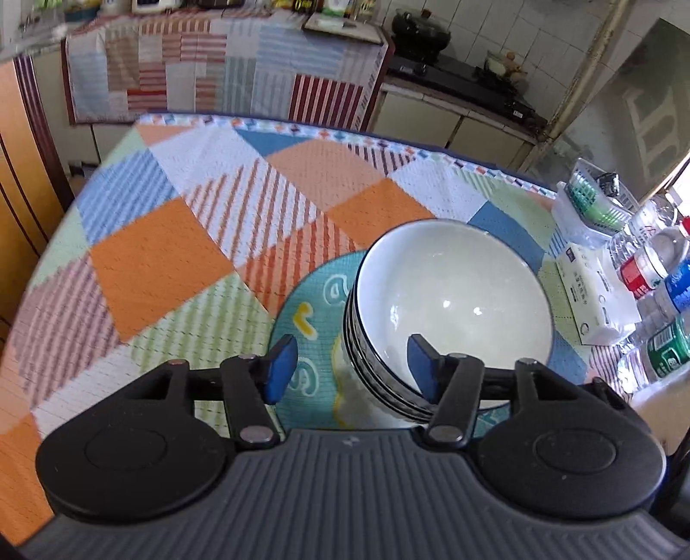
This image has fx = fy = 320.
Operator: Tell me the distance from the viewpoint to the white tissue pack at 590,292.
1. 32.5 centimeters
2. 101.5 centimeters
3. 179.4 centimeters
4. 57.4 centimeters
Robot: 1
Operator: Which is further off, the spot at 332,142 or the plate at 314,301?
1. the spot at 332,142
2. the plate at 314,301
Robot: 1
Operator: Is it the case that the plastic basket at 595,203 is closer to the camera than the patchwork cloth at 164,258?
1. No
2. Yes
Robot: 1
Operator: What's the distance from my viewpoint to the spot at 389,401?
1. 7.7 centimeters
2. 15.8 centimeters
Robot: 2
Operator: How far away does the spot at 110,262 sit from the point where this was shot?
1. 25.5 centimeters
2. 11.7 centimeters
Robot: 1
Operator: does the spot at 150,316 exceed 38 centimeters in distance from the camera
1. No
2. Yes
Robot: 1
